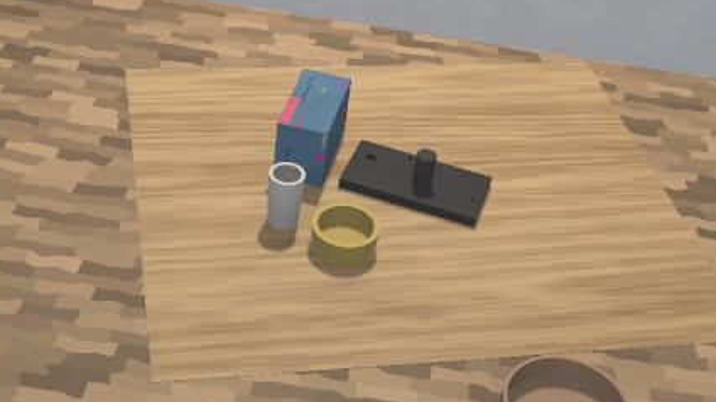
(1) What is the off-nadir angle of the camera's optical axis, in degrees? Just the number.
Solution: 51
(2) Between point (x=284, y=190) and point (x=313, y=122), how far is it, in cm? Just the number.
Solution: 8
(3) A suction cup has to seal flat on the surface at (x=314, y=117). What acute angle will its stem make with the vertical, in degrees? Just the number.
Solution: 0
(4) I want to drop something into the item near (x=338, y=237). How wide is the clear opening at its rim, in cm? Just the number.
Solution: 5
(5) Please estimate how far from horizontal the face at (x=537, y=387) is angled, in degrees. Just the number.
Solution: 0
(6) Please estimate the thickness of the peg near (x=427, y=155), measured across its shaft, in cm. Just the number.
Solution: 2
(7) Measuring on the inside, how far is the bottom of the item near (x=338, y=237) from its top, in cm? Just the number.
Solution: 2
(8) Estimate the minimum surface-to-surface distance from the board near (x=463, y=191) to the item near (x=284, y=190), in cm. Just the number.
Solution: 6
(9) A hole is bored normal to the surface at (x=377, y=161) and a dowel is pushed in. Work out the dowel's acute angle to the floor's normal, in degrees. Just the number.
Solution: 3
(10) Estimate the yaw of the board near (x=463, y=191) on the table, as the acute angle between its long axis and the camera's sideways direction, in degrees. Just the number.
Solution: 18
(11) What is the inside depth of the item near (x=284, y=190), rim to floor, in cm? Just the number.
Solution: 4
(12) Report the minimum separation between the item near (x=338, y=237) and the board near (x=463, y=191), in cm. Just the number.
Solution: 4
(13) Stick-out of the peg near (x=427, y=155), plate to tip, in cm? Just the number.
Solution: 3
